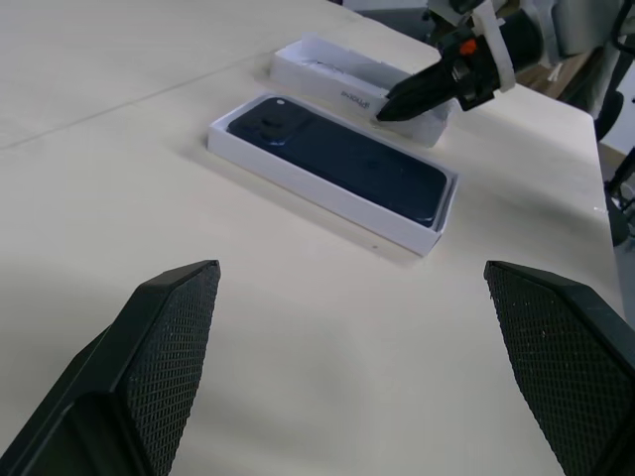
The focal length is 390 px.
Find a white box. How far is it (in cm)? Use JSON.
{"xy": [316, 68], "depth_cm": 37.8}
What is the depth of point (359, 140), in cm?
30.3
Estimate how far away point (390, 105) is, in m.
0.351
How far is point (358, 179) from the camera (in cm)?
26.2
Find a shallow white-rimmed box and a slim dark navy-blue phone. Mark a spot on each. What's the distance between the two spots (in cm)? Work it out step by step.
Shallow white-rimmed box: pixel (331, 197), depth ≈ 25.5 cm
Slim dark navy-blue phone: pixel (308, 144), depth ≈ 27.5 cm
Difference in the image plane ≈ 4.3 cm
Depth difference = 27.5 - 25.5 = 2.0 cm
Total distance = sqrt(difference in the image plane^2 + depth difference^2) = sqrt(4.3^2 + 2.0^2) = 4.7 cm
